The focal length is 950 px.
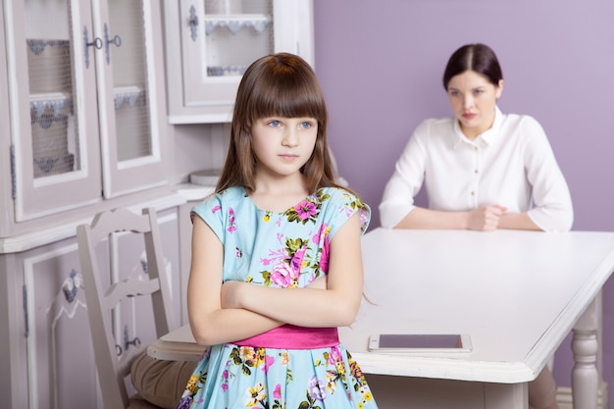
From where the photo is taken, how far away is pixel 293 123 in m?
1.44

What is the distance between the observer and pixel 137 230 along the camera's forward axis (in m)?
2.32

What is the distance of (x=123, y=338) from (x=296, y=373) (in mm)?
1474

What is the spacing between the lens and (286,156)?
4.79ft

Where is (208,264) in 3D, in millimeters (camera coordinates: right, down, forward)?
(-152, 92, 1468)

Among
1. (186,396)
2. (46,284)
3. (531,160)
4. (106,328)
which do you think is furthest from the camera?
(531,160)

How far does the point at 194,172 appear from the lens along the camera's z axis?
137 inches

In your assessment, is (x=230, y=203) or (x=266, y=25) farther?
(x=266, y=25)

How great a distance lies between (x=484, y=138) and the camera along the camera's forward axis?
117 inches

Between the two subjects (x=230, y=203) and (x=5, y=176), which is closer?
(x=230, y=203)

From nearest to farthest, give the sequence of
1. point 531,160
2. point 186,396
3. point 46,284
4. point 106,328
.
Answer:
point 186,396
point 106,328
point 46,284
point 531,160

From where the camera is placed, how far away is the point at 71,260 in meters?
2.52

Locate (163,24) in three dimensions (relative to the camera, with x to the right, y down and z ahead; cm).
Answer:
(-48, -60, 318)

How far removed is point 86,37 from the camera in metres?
2.61

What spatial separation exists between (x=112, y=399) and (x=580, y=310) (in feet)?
3.26

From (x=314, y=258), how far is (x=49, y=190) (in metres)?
1.16

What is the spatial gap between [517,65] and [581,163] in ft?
1.31

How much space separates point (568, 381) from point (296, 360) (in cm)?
212

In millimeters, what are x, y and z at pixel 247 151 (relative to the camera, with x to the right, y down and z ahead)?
(-94, -84, 1503)

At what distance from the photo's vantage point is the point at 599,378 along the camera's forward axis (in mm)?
3131

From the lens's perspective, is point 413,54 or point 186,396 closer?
point 186,396

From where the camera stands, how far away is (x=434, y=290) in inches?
80.6

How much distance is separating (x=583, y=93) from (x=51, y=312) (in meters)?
1.87
